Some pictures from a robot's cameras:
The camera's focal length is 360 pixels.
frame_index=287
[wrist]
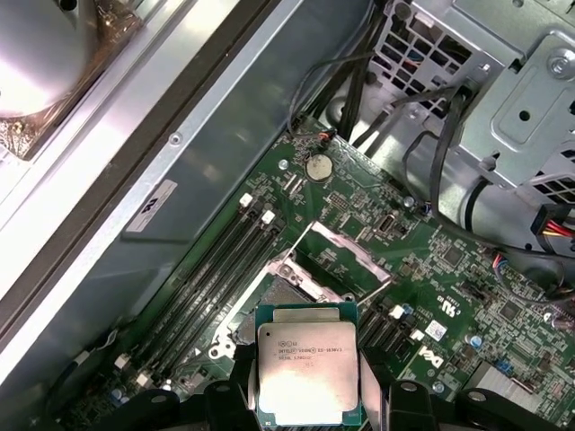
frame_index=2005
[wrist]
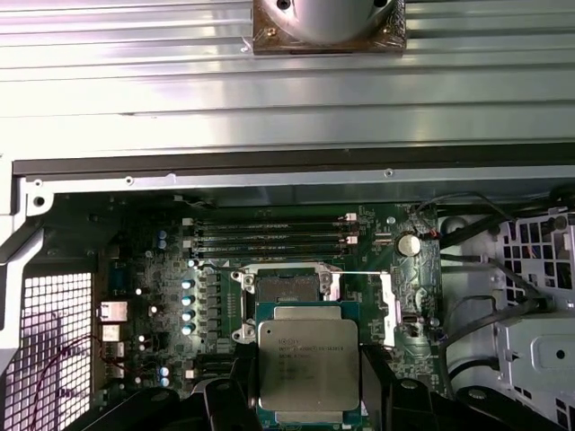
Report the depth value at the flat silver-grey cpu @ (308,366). around 0.151 m
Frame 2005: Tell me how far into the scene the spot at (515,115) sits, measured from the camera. around 0.359 m
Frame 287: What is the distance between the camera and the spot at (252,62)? around 0.131 m
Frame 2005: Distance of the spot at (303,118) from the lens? around 0.363 m
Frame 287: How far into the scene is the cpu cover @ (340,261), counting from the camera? around 0.271 m
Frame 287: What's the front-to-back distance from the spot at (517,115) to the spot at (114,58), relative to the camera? around 0.115 m
